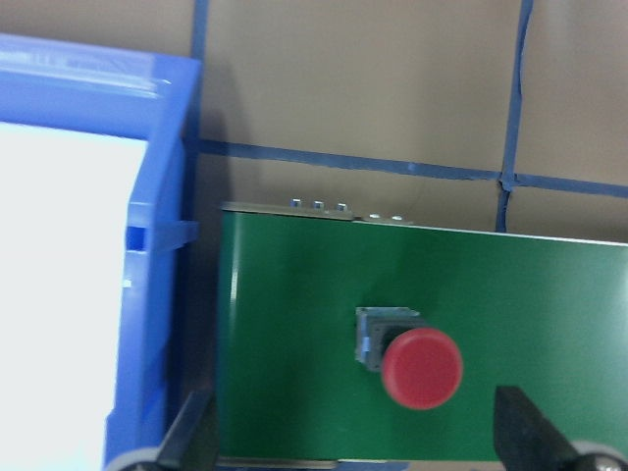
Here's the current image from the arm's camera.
what's the real distance the spot at pixel x=341, y=320 to the spot at pixel x=219, y=139 0.161 m
What's the distance from my viewpoint to the spot at pixel x=341, y=320? 0.278 m
depth of the spot at pixel x=527, y=89 0.360 m
Depth check: which is nearer the camera, the spot at pixel x=448, y=248 or the spot at pixel x=219, y=139? the spot at pixel x=448, y=248
If I drew a straight line from the spot at pixel x=68, y=159 to the spot at pixel x=413, y=236, how long would it be? 0.228 m
